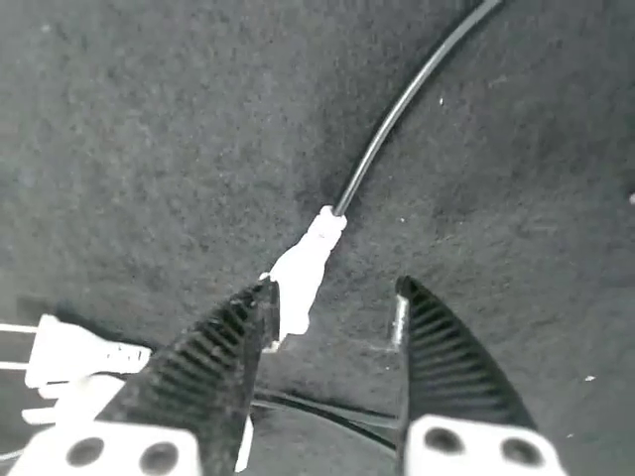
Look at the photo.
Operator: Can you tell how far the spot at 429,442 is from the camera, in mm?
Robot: 75
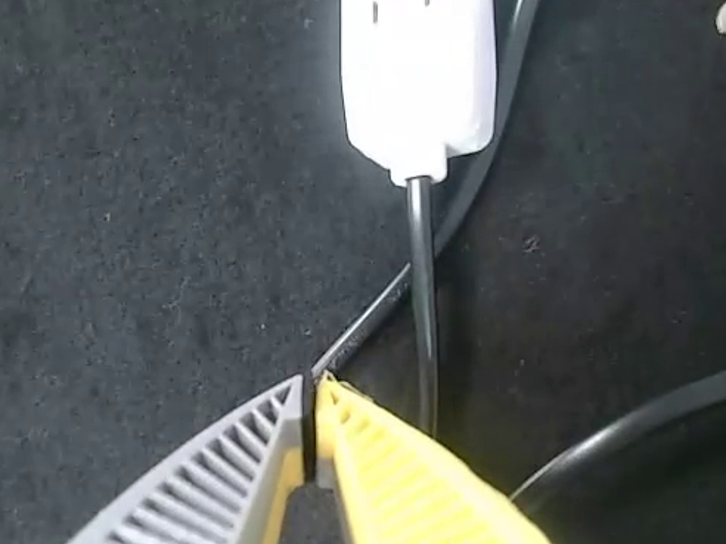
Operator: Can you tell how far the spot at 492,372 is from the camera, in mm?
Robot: 144
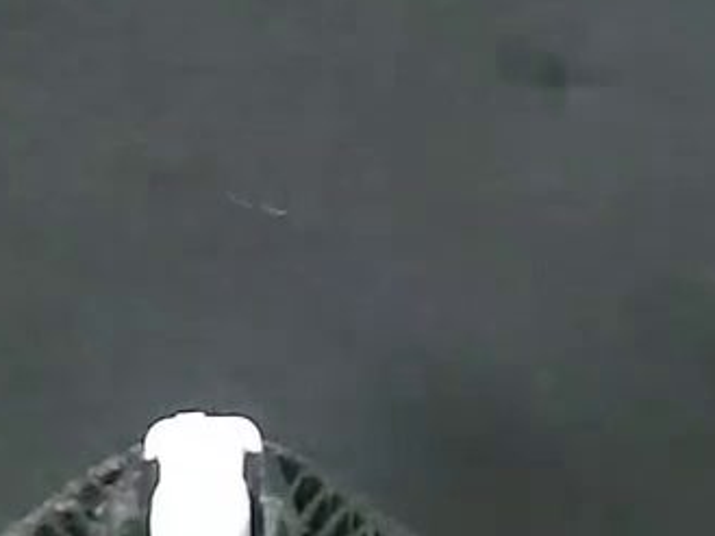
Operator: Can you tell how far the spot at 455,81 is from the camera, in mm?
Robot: 248
